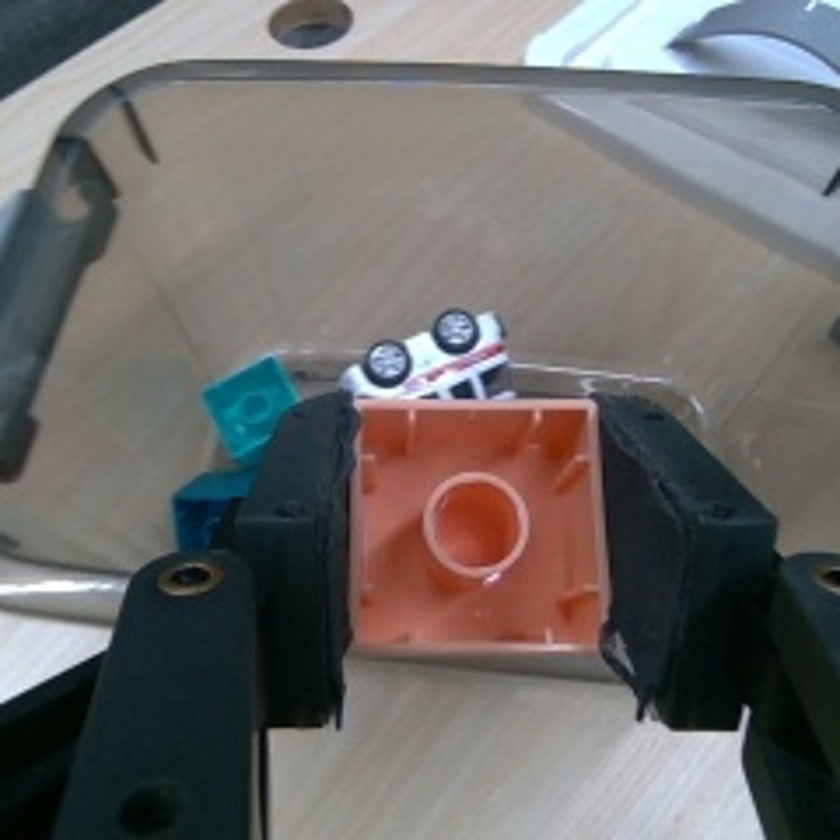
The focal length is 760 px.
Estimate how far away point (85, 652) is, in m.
0.273
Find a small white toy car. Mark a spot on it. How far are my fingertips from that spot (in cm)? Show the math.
Where the fingertips would meet: pixel (470, 470), depth ≈ 11.4 cm
Small white toy car: pixel (449, 362), depth ≈ 27.2 cm
Ahead = object depth - fingertip depth = 27.2 - 11.4 = 15.8 cm
Right of the fingertips ≈ 0.6 cm
Down from the fingertips ≈ -2.8 cm
Total distance = √(ahead² + right² + down²) = √(15.8² + 0.6² + (-2.8)²) = 16.1 cm
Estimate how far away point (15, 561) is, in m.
0.153
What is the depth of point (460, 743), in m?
0.253
